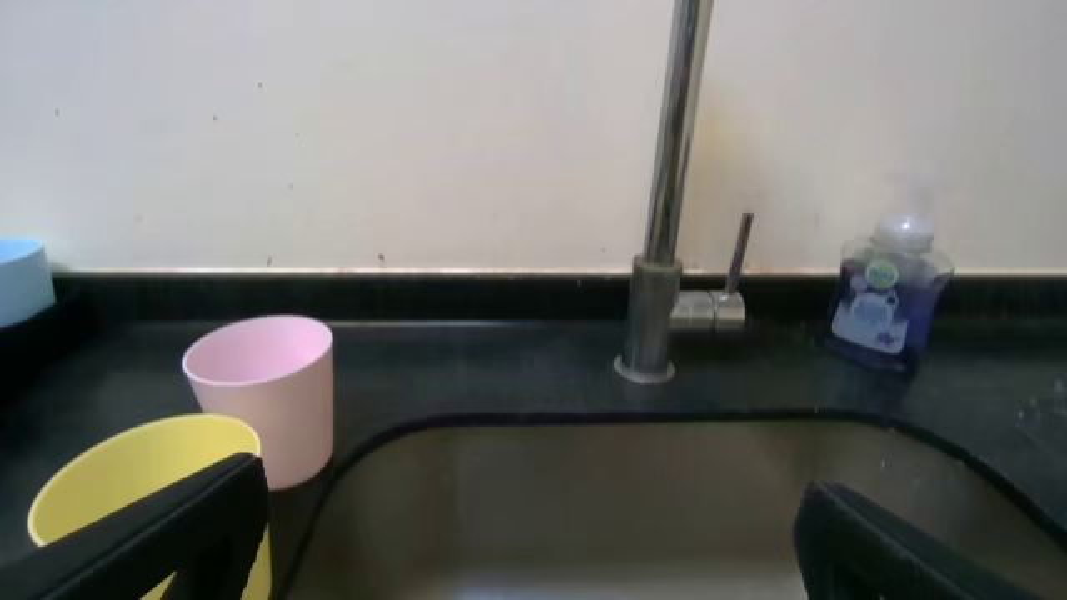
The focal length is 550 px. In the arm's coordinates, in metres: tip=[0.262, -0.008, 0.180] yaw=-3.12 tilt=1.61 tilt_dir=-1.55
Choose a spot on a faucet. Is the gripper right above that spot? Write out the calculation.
Faucet: at (677, 167)
Spot straight below the gripper: below the image
Offset right in the image: about 0.093 m
Offset up in the image: about 0.297 m
Image right, in the arm's axes = (cos(yaw), sin(yaw)) = (cos(-3.12), sin(-3.12)) = (-1.000, -0.022)
Image up, in the arm's axes = (-sin(yaw), cos(yaw)) = (0.022, -1.000)
Move = offset right * image right + offset up * image up = 0.093 * (-1.000, -0.022) + 0.297 * (0.022, -1.000) = (-0.086, -0.299) m
Target = tip + move = (0.262, -0.008) + (-0.086, -0.299) = (0.176, -0.307) m
Distance to move = sqrt((-0.086)^2 + (-0.299)^2) = 0.311 m
Lined up (within 0.02 m)? 0.311 >= 0.02, so no
